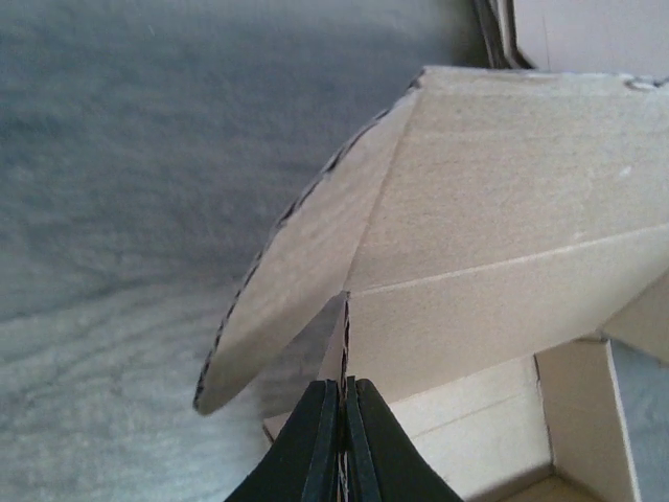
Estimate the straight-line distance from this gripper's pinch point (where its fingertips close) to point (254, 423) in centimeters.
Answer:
13.4

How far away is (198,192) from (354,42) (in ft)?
0.539

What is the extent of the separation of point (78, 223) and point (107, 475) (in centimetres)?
11.9

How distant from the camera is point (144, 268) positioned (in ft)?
0.684

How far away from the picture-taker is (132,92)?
0.227 meters

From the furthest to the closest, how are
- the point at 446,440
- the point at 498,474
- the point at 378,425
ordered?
the point at 498,474 → the point at 446,440 → the point at 378,425

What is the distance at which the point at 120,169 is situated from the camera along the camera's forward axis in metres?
0.215

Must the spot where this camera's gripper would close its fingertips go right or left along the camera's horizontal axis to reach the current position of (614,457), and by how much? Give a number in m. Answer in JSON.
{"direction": "right", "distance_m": 0.150}

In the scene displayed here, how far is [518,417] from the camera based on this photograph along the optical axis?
0.244m

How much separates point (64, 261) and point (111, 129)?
7.5cm

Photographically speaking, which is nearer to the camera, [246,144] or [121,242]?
[121,242]

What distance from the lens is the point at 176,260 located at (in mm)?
215

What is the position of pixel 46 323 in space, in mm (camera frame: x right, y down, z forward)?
(-135, 32, 188)

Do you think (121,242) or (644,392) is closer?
(121,242)

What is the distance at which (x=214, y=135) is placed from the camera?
23.9 cm

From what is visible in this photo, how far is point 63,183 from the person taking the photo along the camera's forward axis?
0.204 metres

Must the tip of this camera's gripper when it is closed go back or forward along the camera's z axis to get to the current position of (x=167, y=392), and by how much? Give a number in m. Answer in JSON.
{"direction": "forward", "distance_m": 0.104}

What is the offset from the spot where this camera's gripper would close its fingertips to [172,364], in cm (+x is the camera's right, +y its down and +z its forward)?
(-8.3, 2.0, 10.8)

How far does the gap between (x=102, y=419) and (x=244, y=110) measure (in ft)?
0.602

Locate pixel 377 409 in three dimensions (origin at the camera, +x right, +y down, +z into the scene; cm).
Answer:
(0.7, 2.8, 7.4)

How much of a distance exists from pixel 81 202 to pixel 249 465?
15.8 centimetres

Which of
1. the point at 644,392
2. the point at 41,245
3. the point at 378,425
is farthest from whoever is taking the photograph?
the point at 644,392

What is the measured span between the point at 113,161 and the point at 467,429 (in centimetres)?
23.8

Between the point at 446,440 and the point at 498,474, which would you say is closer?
the point at 446,440

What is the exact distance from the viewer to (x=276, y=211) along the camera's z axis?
24.2 centimetres

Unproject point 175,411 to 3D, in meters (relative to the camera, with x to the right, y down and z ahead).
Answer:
(-0.080, 0.077, 0.199)

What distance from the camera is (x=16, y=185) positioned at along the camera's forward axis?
19.6 cm
